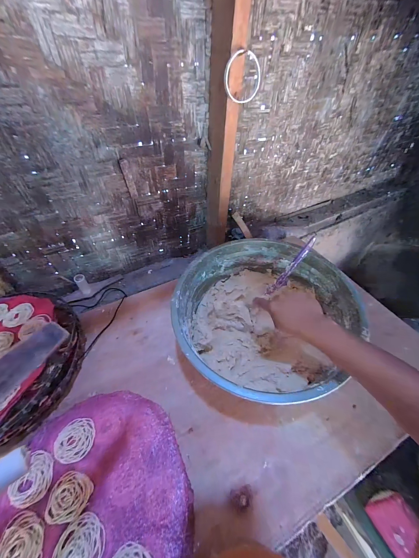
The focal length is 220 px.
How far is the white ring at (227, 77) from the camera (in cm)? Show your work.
Edges: (242, 48), (242, 105)
True span ≈ 13.0 cm
Span in the image = 105 − 48 = 57 px
Depth = focal length × true span ÷ span in the image = 220 × 13.0 ÷ 57 = 50.2 cm
